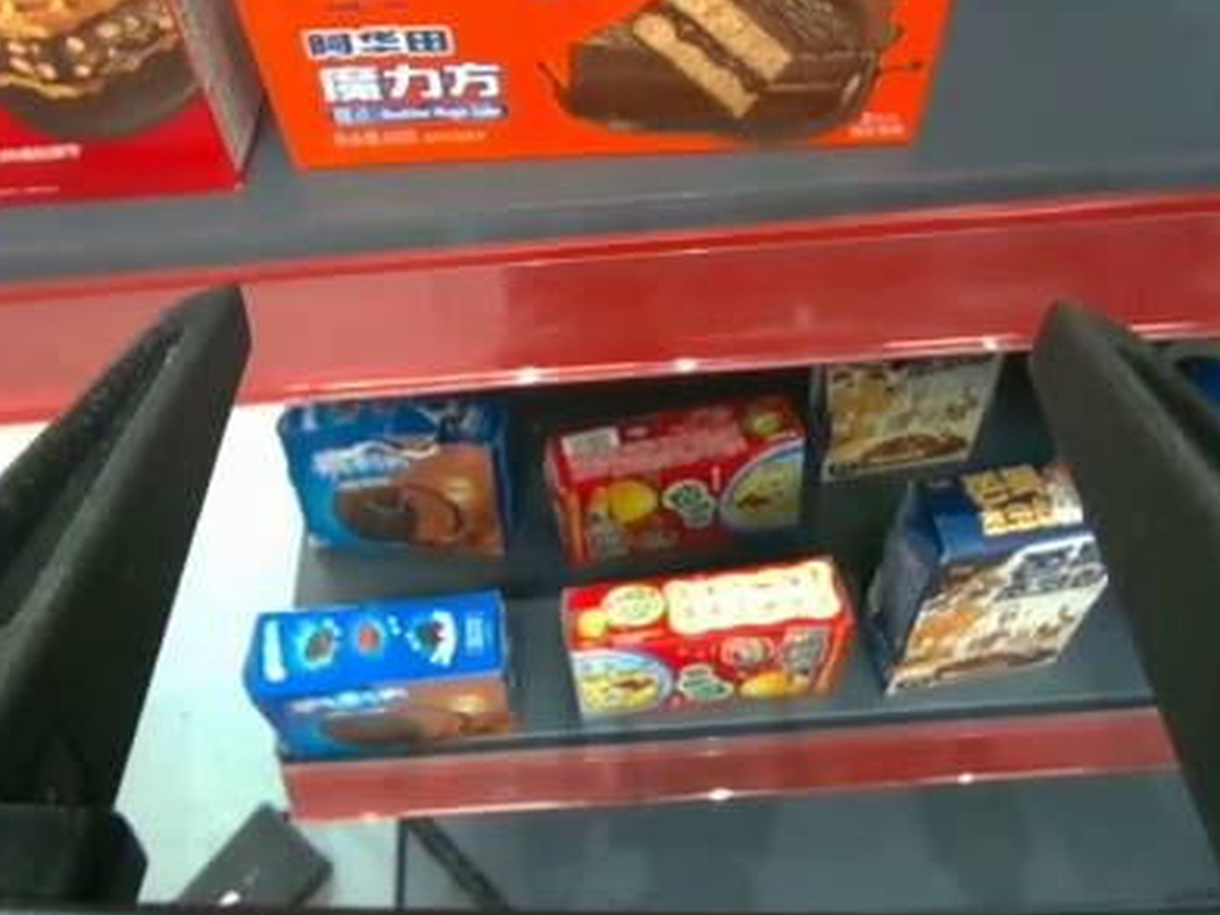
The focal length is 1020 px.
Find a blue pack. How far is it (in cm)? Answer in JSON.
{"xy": [375, 676], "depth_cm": 46.5}
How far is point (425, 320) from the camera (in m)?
0.241
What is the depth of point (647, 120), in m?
0.243
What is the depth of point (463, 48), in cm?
23.2
